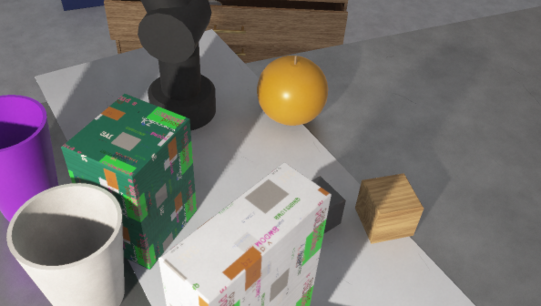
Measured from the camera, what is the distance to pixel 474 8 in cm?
269.5

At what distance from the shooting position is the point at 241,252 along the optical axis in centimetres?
27.0

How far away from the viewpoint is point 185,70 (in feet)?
1.79

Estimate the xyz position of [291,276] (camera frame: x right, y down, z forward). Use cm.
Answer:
(1.3, 7.4, 32.3)

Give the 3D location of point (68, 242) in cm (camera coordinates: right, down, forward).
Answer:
(-16.0, 7.1, 43.4)

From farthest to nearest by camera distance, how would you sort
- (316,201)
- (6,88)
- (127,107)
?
(6,88) → (127,107) → (316,201)

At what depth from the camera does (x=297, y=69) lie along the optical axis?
1.831 feet

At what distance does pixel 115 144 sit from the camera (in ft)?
1.32

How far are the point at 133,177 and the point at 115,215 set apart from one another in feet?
0.13

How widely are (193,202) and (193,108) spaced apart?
0.12 meters

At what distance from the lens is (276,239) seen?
0.906 ft

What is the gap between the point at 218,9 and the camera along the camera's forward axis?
1685 millimetres

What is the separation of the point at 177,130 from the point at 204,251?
0.546 feet

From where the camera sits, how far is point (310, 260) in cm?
33.5

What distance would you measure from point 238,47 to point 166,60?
140.9 centimetres

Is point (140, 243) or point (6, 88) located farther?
point (6, 88)

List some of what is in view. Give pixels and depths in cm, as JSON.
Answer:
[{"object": "box", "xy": [139, 171], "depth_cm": 38.7}, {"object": "block", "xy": [388, 208], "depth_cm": 46.8}, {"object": "cup", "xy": [12, 164], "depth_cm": 43.0}]
